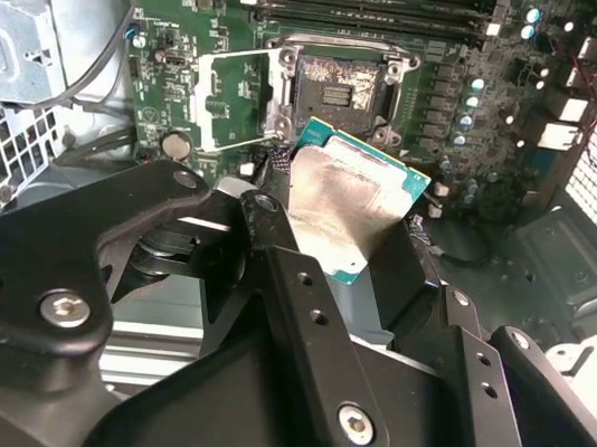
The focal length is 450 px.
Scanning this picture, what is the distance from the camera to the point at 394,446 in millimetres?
68

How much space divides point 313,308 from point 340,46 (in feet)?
0.817

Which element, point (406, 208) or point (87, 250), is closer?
point (87, 250)

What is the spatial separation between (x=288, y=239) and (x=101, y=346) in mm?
50

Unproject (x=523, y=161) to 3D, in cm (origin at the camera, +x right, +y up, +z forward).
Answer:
(17.0, 4.7, 33.0)

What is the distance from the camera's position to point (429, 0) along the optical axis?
0.892 ft

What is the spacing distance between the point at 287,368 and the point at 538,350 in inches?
2.88

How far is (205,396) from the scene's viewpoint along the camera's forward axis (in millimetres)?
63

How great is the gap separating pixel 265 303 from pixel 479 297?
9.62 inches

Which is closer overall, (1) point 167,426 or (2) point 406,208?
(1) point 167,426

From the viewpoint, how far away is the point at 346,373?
6.9 cm

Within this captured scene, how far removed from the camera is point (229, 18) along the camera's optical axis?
0.285 m

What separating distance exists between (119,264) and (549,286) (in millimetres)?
262

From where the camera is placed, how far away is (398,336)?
12.1cm

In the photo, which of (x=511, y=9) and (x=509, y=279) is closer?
(x=511, y=9)

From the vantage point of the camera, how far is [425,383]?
0.086m

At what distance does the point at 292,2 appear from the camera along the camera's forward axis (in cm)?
27.6

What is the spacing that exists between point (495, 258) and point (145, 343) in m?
0.245

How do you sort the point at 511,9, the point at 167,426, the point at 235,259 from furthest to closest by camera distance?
the point at 511,9, the point at 235,259, the point at 167,426

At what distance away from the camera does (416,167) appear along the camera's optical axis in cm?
33.7

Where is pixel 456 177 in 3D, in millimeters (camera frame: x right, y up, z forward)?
(123, 36, 341)

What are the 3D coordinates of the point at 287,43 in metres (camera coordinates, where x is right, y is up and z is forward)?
(-0.007, 0.116, 0.288)

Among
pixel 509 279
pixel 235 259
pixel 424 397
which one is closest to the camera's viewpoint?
pixel 424 397
